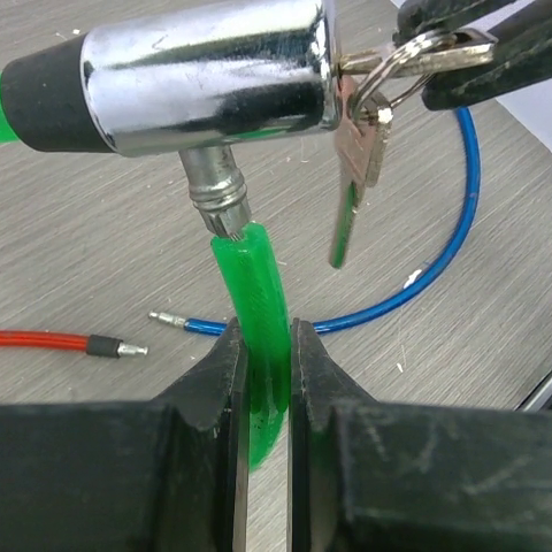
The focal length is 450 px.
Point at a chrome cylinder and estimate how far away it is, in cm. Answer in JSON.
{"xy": [228, 74], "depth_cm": 6.6}
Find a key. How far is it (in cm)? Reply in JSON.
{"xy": [360, 140], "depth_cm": 7.8}
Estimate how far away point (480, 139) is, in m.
0.543
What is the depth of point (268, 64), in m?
0.065
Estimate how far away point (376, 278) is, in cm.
44.3
